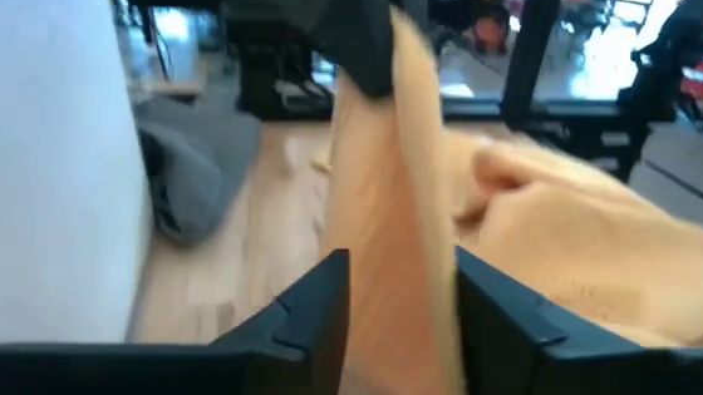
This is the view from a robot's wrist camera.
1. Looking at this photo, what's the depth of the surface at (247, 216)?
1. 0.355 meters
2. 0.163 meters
1
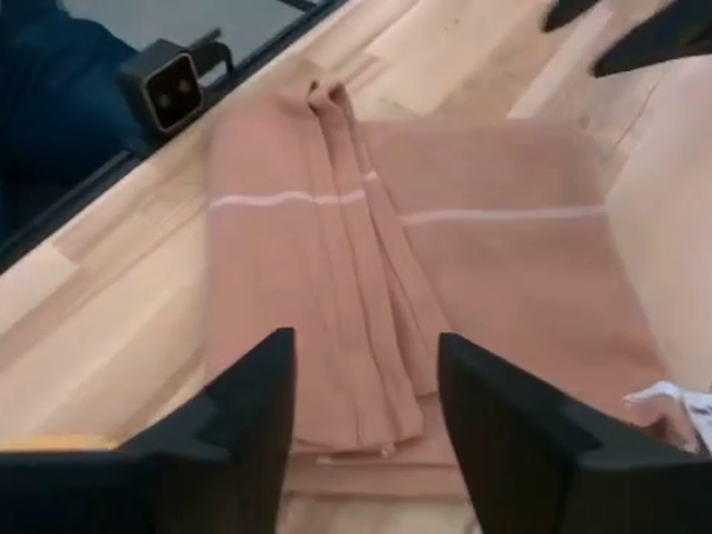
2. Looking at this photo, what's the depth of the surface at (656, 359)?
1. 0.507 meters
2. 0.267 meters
2
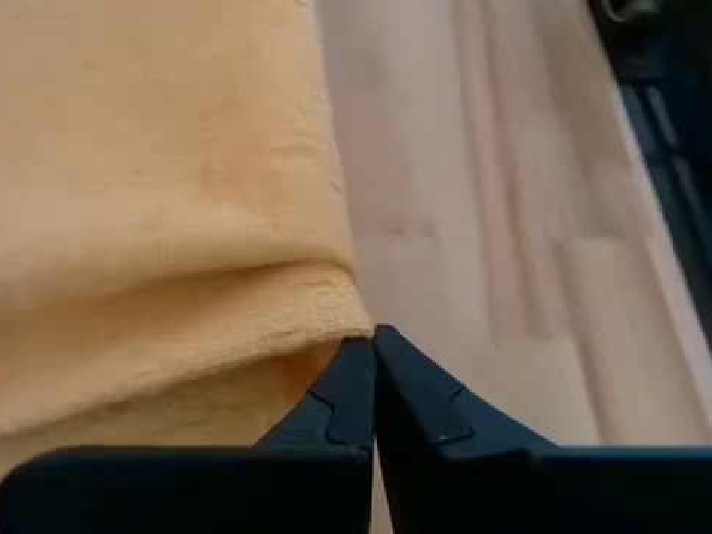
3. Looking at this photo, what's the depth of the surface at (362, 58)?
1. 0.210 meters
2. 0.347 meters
1
